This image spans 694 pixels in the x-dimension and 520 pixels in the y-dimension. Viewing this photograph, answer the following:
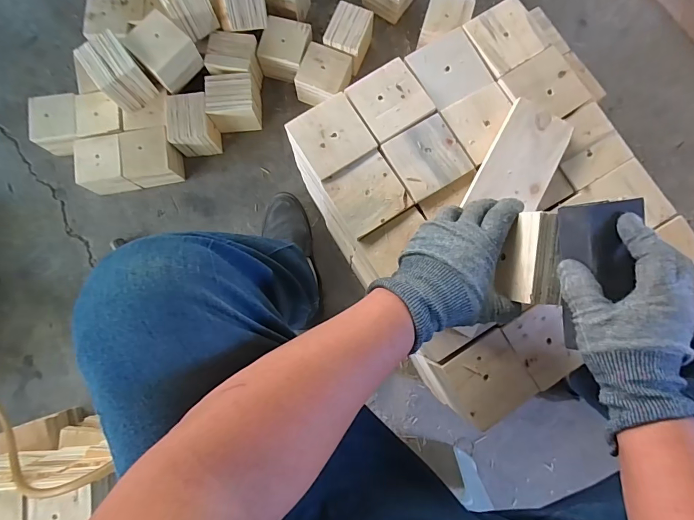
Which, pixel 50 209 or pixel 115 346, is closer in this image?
pixel 115 346

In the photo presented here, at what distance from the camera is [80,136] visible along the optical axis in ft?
2.589

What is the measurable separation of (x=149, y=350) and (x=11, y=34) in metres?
1.153

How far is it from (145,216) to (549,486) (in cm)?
99.5

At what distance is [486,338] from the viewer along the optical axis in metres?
0.474

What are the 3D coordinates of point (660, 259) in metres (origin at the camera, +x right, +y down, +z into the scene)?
(0.262, 0.000, 0.318)

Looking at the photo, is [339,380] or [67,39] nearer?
[339,380]

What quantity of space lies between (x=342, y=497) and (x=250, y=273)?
0.212 m

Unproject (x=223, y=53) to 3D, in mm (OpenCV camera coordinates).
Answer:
(-254, -425, 781)

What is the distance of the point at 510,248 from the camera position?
0.398 m

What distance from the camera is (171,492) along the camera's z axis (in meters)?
0.202

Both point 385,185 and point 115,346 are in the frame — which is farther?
point 385,185

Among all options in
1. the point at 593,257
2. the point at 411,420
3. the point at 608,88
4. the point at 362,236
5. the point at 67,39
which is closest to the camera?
the point at 593,257

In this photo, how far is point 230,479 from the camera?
0.217 m

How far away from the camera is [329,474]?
324mm

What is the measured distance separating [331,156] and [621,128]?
2.381 feet

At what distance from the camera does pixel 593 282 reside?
13.48 inches

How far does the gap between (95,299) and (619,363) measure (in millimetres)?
414

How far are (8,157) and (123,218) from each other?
364mm

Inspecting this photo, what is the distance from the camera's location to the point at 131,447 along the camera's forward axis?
27.6 centimetres

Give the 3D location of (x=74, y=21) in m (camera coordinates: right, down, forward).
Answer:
(-0.695, -0.609, 0.971)

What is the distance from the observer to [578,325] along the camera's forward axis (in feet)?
1.108

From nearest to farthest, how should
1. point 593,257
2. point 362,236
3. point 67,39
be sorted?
point 593,257 < point 362,236 < point 67,39
